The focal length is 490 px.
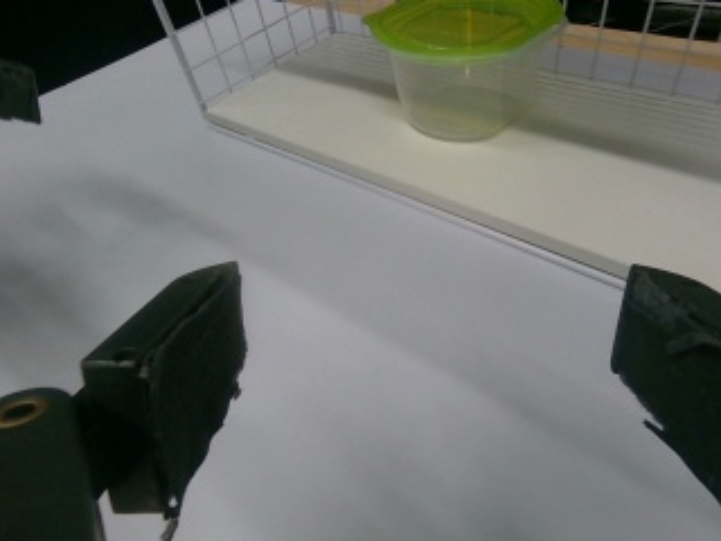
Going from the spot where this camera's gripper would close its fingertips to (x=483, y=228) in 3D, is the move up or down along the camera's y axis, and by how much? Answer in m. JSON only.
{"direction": "up", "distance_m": 0.031}

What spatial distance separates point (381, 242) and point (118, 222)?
0.18 meters

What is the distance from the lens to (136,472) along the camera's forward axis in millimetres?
68

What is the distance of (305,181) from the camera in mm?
319

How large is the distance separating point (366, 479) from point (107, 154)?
1.078 ft

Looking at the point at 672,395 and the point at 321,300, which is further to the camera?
the point at 321,300

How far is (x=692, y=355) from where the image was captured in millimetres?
72

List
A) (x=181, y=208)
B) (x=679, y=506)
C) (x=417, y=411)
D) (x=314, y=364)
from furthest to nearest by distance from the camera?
(x=181, y=208) → (x=314, y=364) → (x=417, y=411) → (x=679, y=506)

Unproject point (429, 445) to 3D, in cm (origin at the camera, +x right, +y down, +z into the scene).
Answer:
(2.7, 6.7, 18.6)

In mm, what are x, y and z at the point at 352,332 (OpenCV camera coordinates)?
(-3, 29, 228)

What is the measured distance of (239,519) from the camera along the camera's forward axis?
0.18 meters

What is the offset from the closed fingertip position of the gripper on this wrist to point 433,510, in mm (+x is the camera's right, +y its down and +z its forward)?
(12, 75, 57)

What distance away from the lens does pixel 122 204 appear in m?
0.33

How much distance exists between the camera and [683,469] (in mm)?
164

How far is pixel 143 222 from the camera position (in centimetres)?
31.6

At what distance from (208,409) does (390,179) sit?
0.22m

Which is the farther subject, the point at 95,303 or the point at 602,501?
the point at 95,303

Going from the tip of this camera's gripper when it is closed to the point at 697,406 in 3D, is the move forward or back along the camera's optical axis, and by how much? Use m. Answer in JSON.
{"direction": "back", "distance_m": 0.040}

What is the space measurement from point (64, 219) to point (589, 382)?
1.079ft

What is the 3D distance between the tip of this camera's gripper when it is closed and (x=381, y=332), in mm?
116

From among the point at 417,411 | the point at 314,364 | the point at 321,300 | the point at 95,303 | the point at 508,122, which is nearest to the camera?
the point at 417,411

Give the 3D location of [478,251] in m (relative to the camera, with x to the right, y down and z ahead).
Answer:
(0.062, -0.010, 0.251)

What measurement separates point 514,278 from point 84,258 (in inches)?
9.82

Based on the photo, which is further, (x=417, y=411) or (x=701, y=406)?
(x=417, y=411)

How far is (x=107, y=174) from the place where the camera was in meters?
0.36

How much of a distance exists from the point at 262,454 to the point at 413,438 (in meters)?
0.06

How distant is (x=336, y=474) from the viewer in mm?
183
